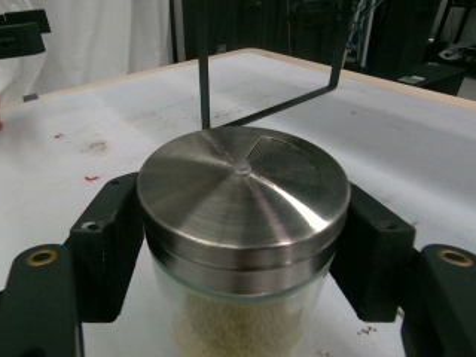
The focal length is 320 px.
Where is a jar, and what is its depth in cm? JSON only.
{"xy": [243, 189], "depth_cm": 7.8}
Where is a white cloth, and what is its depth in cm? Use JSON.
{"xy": [107, 40], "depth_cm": 154.1}
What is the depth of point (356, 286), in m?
0.08
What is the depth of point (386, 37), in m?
2.02
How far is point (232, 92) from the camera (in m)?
0.40
